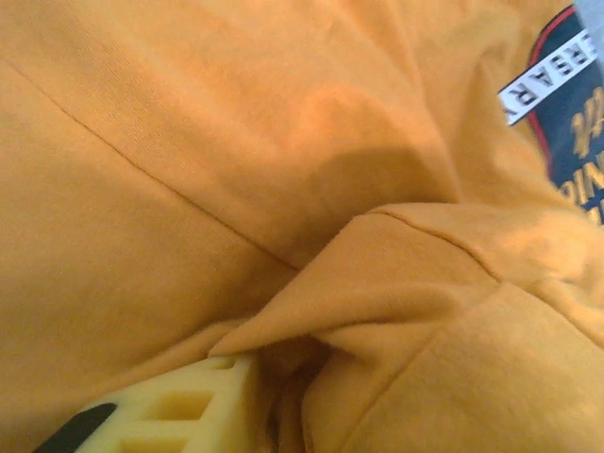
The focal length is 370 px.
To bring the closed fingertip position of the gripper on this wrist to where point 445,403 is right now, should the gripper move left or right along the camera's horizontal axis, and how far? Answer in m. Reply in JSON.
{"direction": "right", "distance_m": 0.021}

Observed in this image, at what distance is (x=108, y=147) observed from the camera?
8.9 cm

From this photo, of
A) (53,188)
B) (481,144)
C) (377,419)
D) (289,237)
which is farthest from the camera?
(481,144)

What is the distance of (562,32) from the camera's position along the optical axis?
0.665 ft

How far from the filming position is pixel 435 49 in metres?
0.168

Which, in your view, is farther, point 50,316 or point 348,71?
point 348,71

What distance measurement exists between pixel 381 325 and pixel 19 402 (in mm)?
76

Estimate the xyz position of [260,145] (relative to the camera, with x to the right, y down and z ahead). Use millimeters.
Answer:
(-13, -22, 101)

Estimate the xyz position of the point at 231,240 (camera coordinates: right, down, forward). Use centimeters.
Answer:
(-2.0, 0.3, 9.7)

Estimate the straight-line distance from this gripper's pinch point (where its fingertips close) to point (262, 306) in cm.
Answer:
2.3

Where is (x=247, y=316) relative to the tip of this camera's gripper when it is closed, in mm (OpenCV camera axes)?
(-18, -10, 11)

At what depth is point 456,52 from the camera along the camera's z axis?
0.575 feet

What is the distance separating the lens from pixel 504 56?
0.640ft

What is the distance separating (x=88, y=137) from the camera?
8.7cm

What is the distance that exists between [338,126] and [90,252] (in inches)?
2.87

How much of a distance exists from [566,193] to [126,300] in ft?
0.734

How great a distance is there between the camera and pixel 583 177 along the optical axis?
0.209 m

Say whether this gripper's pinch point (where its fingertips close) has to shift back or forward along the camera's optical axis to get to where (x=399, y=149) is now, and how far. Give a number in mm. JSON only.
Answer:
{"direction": "forward", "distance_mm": 21}

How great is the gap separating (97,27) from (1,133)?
0.112ft

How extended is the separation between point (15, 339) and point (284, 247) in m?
0.065

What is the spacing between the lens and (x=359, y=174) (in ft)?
0.377

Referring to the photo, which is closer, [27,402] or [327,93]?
[27,402]

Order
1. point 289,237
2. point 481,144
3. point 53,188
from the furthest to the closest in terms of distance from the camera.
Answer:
1. point 481,144
2. point 289,237
3. point 53,188

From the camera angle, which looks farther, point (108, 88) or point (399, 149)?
point (399, 149)

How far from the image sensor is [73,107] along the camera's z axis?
8.6 centimetres

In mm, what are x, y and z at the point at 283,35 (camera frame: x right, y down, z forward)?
(-7, -60, 115)

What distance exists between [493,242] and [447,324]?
2.6 centimetres
